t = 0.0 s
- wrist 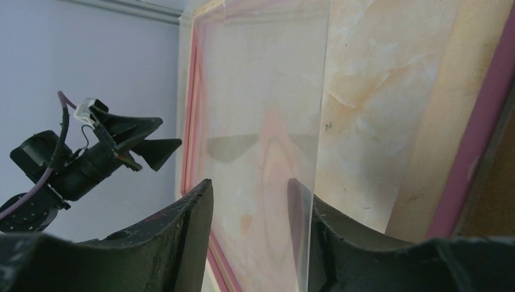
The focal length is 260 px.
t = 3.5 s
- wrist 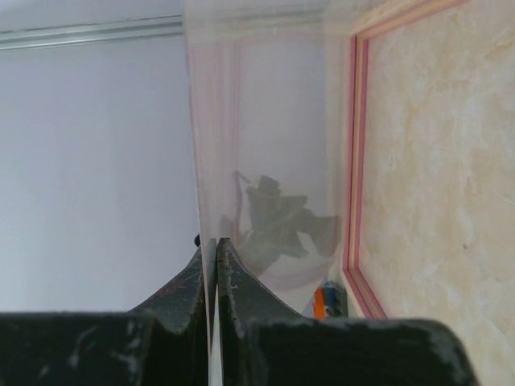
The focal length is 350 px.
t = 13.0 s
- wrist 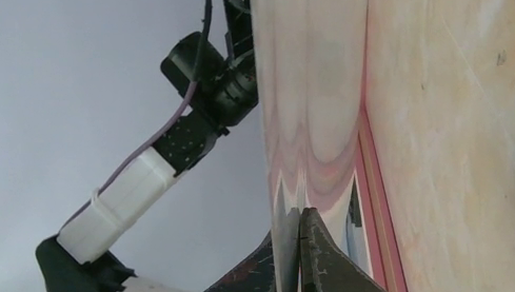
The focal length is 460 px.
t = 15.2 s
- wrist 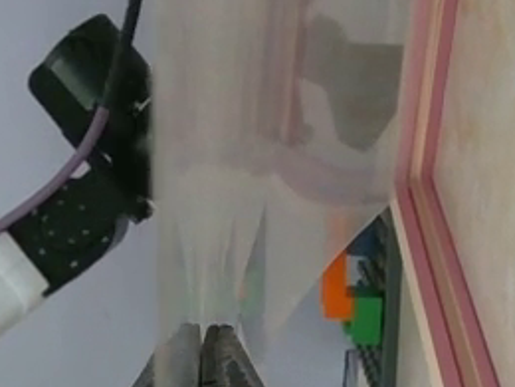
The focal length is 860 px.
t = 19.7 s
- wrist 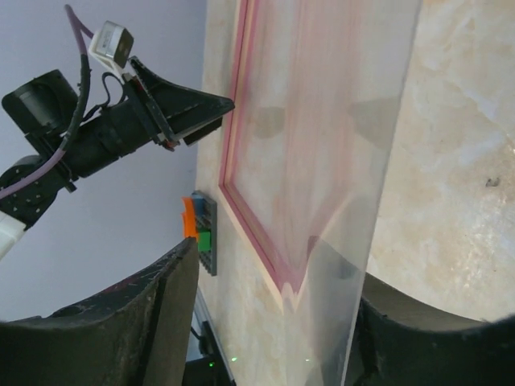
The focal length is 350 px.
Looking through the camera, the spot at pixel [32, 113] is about 373 millimetres away.
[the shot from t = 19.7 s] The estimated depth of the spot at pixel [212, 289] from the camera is 627 millimetres.
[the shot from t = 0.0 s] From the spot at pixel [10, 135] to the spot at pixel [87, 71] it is 209 millimetres.
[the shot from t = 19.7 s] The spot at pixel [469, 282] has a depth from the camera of 174 millimetres.
